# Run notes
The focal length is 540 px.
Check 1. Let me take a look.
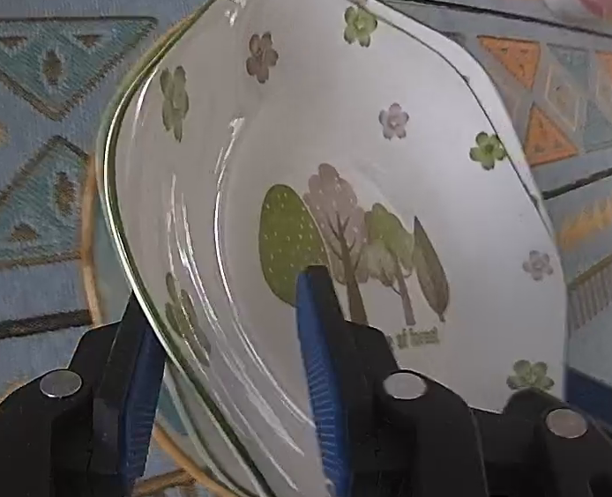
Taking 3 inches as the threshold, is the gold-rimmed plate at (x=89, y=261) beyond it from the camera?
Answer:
Yes
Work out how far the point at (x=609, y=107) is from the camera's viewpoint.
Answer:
About 16 inches.
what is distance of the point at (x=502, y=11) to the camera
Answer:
The camera is 14 inches from the point at (x=502, y=11).
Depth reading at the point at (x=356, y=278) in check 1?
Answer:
Roughly 7 inches from the viewpoint.
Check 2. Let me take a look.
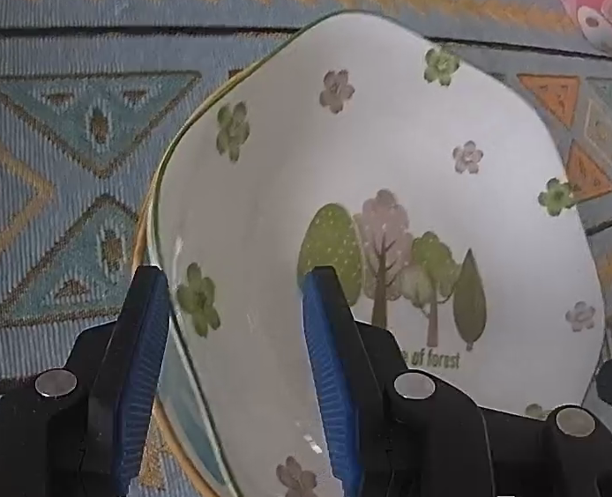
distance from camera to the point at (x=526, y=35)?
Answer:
It's roughly 13 inches from the lens.
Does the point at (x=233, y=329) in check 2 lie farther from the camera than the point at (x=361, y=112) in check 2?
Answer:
No
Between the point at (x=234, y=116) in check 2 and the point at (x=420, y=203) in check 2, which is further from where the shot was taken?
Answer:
The point at (x=420, y=203) in check 2, it's more distant.
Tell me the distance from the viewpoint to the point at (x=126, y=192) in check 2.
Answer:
Looks like 7 inches.
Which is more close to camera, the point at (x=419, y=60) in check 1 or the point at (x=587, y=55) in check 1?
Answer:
Closer: the point at (x=419, y=60) in check 1
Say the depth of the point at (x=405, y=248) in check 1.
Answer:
It's 8 inches away.
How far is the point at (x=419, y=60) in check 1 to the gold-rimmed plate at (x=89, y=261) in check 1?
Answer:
They're about 6 inches apart.
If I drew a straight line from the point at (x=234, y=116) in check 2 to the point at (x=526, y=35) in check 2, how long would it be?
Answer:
It's about 11 inches.
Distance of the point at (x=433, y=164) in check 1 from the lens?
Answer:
About 8 inches.
